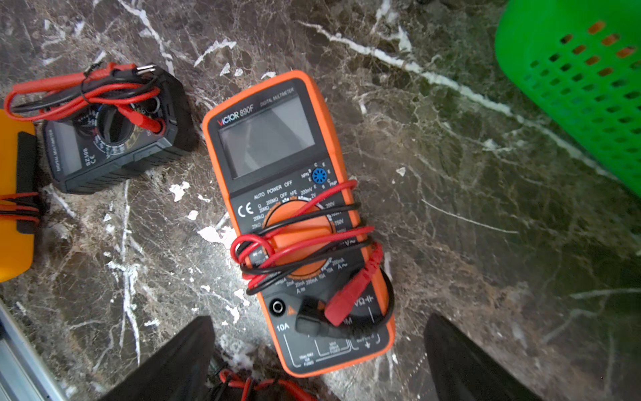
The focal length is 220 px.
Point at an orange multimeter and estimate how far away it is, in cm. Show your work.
Pixel: (270, 134)
Opposite edges: (232, 252), (357, 204)
Apparent size = √((357 - 232)² + (252 - 204)²) = 134 px
Physical size ≈ 8.1 cm
Depth = focal length × physical size / apparent size = 220 × 8.1 / 134 = 13.3 cm
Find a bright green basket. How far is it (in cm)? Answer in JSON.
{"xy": [568, 45], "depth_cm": 11.0}
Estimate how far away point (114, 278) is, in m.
0.20
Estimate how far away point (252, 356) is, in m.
0.18
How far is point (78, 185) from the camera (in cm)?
17.9
